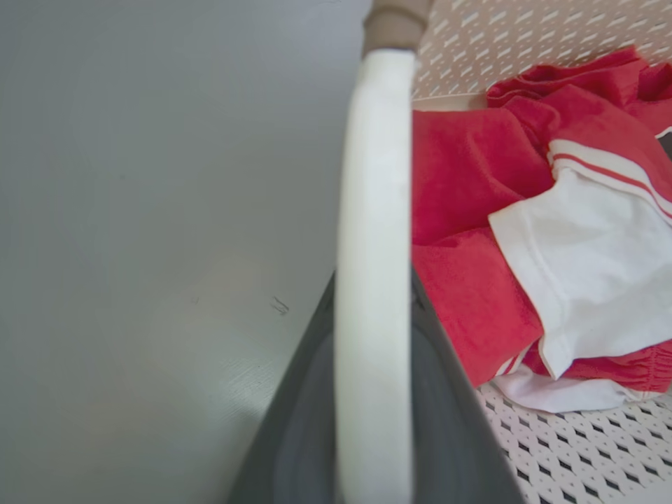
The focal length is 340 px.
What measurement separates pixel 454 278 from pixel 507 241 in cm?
2.8

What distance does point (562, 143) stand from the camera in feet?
0.459

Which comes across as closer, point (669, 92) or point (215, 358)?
point (669, 92)

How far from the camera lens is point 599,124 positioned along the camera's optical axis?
14.0 centimetres

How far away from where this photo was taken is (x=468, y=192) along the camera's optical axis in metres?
0.151

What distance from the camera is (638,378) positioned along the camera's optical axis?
0.537 ft

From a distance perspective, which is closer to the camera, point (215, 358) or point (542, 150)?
point (542, 150)

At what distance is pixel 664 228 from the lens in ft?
0.456

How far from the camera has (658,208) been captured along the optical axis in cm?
13.6

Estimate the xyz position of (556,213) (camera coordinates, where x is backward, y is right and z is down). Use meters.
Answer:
(-0.134, 0.091, -0.016)

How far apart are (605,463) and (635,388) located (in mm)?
46

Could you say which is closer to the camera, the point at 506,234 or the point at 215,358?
the point at 506,234

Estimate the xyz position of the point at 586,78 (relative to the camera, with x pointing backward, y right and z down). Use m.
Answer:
(-0.150, 0.120, -0.083)

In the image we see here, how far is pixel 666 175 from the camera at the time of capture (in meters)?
0.144

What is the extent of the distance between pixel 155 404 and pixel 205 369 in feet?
0.121

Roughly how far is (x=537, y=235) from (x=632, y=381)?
104mm

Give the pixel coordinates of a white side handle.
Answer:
[373, 176]

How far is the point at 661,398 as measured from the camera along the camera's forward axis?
6.71 inches
